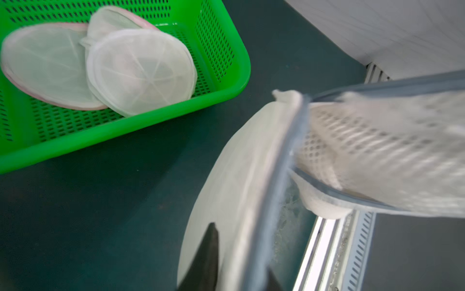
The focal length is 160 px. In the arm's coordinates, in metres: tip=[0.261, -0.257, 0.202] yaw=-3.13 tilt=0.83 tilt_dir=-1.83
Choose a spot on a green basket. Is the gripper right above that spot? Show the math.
Green basket: pixel (44, 130)
Spot straight below the gripper: (229, 232)
Offset right in the picture ≈ -0.228 m
Offset up in the picture ≈ 0.106 m
Picture right, in the arm's axes = (cos(yaw), sin(yaw)) = (cos(-3.13), sin(-3.13)) = (-1.000, -0.012)
Picture up, in the arm's axes = (-sin(yaw), cos(yaw)) = (0.012, -1.000)
Move = offset right · picture right + offset up · picture up = -0.228 · (-1.000, -0.012) + 0.106 · (0.012, -1.000) = (0.229, -0.103) m
New position = tip + move = (0.261, -0.257) + (0.229, -0.103) = (0.490, -0.360) m
Length of the move = √(0.229² + (-0.103)²) = 0.251 m
Lined up (within 0.02 m)? 0.251 ≥ 0.02, so no
